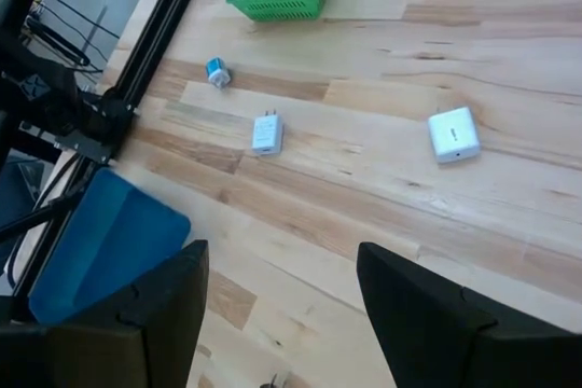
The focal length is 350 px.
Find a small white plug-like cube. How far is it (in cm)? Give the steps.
Position in the image: (451, 124)
Edges: (447, 112), (460, 158)
Size in the image = sqrt((460 - 447)^2 + (158 - 112)^2) = 48 px
Real size ≈ 4.9 cm
Depth = focal length * real size / size in the image = 350 * 4.9 / 48 = 35.7 cm
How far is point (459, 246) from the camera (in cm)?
34.1
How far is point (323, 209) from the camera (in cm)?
42.3
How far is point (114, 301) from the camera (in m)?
0.067
